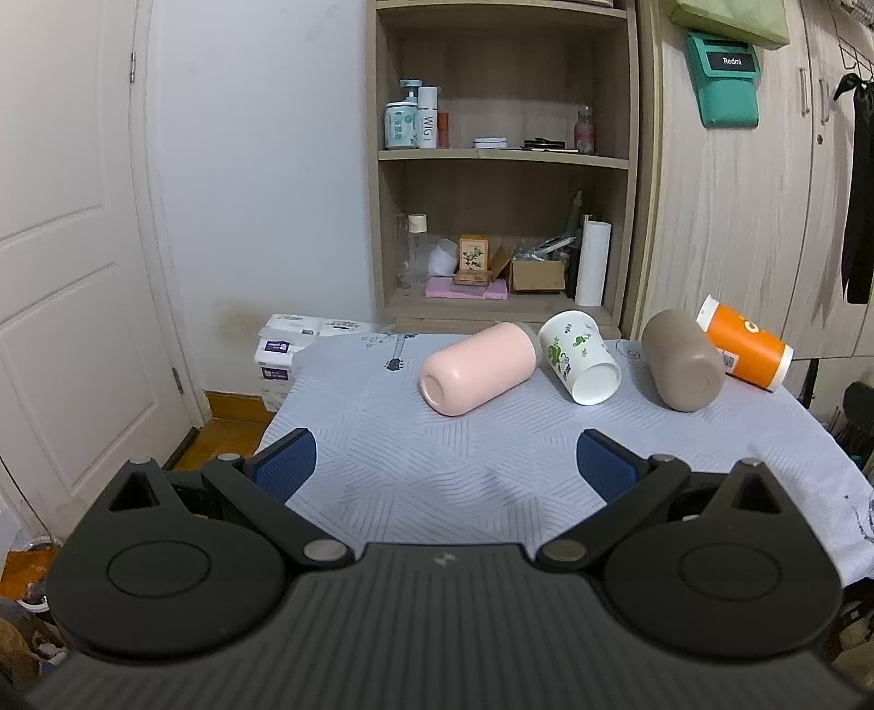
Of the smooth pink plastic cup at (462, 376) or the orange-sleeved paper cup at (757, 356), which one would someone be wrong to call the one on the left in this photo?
the orange-sleeved paper cup
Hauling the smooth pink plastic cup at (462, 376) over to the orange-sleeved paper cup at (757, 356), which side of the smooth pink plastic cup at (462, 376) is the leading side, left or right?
right
